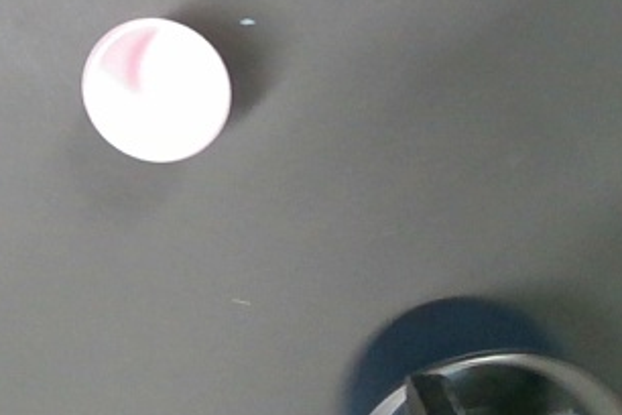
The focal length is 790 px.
How far back from the lens is the cup, in meters? Tell me briefly.
The cup appears at a camera distance of 0.434 meters.

Check whether the cup measures more than 0.1 meters from side to side.
no

